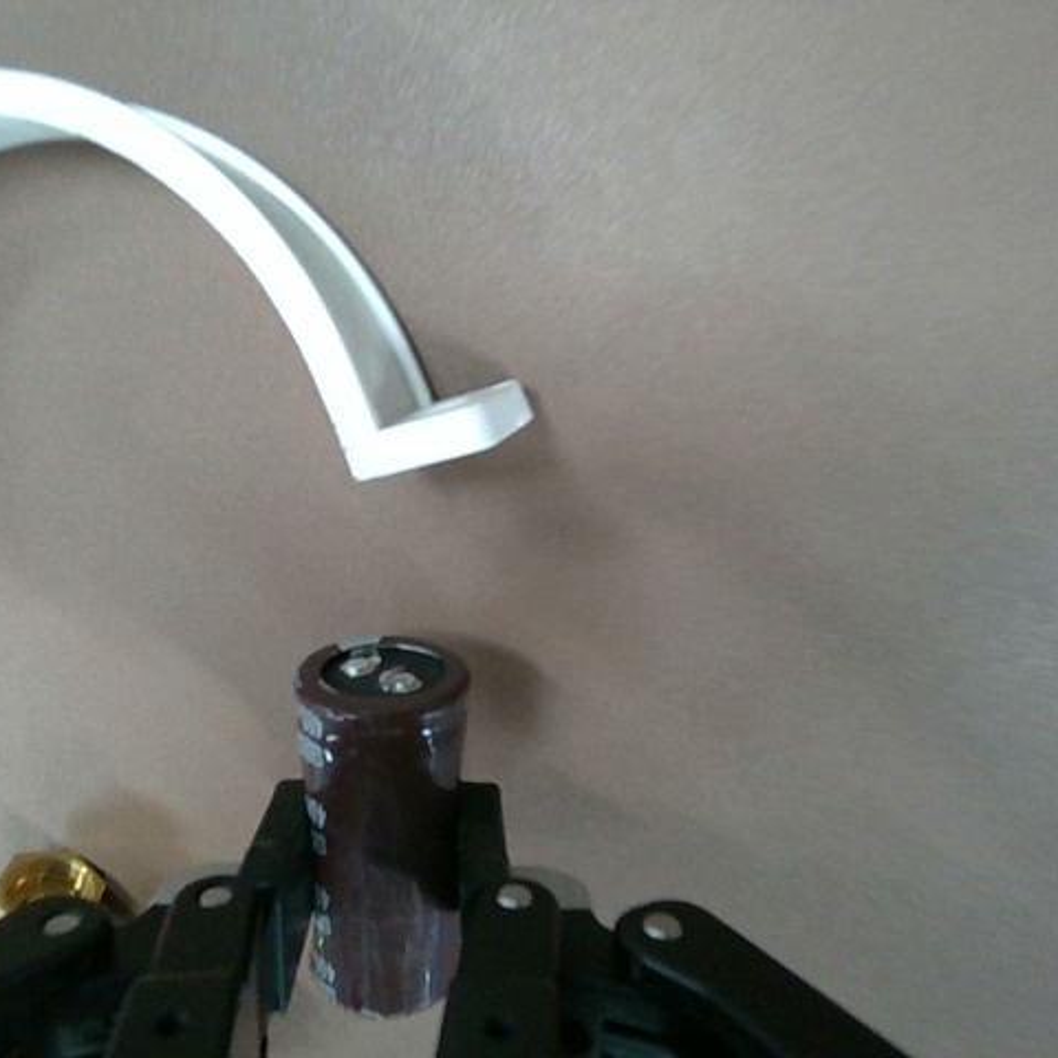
Find the distance between the dark electrolytic capacitor and the camera.
=> Approximately 14.1 centimetres.
Planning a pinch grasp on the dark electrolytic capacitor: how wide is it?
=> 2.4 centimetres, roughly.
What is the longest measurement of the dark electrolytic capacitor?
=> Estimated 6.7 centimetres.
